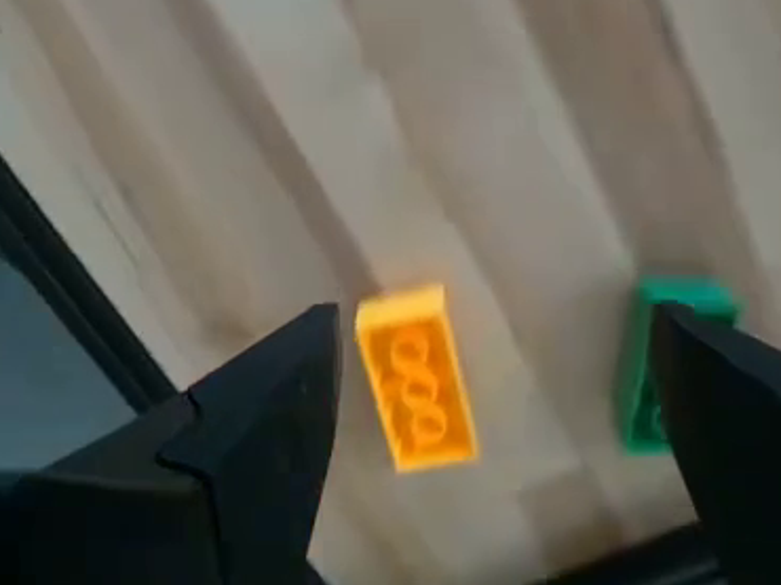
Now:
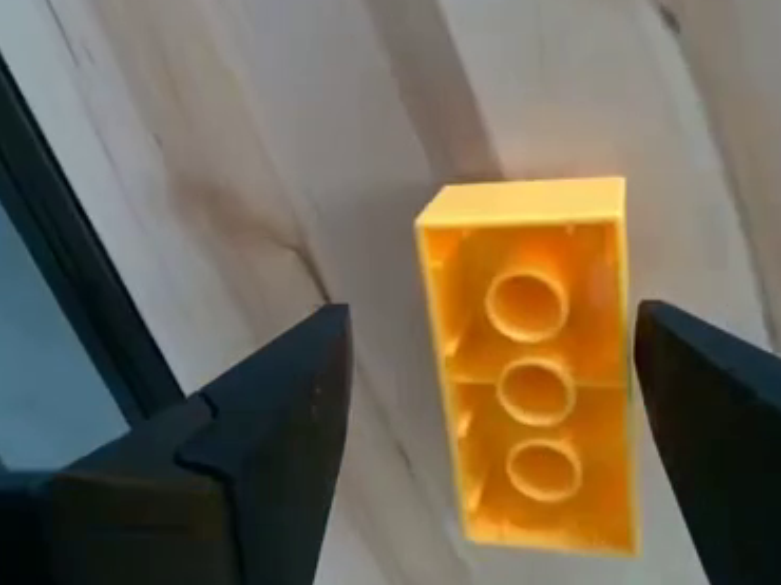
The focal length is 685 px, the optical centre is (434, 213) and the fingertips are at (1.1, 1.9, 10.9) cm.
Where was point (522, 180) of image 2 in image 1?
[393, 294]
